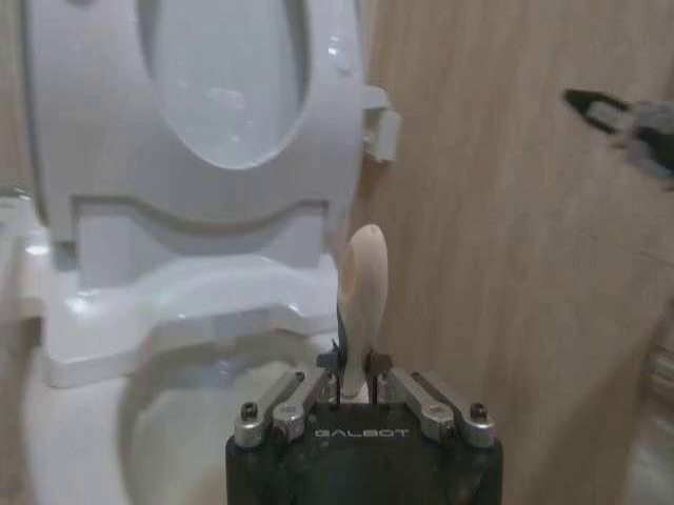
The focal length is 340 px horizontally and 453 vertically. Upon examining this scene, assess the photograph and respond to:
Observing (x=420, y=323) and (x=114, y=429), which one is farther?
(x=420, y=323)

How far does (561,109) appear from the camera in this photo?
20.64 inches

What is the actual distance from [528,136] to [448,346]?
1.082ft

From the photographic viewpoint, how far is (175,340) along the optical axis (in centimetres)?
40.3

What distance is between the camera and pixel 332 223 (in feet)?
1.75

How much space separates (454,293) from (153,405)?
537mm

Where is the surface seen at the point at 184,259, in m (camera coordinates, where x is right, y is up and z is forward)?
(-0.198, 0.000, 0.437)

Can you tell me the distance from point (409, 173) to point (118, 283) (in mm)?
596

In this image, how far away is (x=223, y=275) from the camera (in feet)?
1.49

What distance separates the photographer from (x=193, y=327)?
413 millimetres

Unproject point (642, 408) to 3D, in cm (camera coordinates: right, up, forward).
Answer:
(40.0, -14.7, 44.6)

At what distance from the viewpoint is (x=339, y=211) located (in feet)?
1.73

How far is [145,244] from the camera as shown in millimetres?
400

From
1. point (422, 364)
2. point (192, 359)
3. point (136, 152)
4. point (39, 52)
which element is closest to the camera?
point (39, 52)

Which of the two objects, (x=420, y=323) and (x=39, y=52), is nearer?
(x=39, y=52)

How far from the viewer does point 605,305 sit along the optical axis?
480mm

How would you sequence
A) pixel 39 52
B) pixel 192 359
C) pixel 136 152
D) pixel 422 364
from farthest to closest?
pixel 422 364 > pixel 192 359 > pixel 136 152 > pixel 39 52

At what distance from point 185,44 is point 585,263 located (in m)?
0.60

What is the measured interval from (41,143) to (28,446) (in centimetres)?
20.3

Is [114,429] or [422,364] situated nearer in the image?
[114,429]

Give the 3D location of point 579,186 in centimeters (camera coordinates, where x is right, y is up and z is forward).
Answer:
(35.9, 8.2, 50.6)

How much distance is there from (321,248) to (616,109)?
0.44 metres

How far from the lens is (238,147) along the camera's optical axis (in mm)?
465
